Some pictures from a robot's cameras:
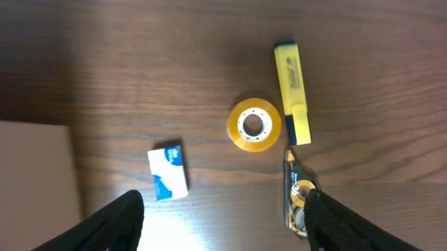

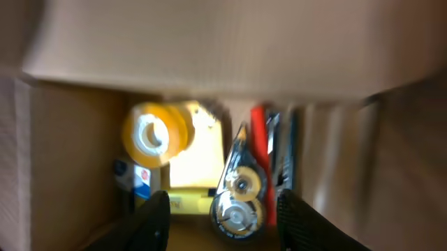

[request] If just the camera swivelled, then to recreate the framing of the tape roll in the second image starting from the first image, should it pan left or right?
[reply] right
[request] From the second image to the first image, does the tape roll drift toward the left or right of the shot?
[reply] right
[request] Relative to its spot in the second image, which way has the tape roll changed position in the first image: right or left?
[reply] right
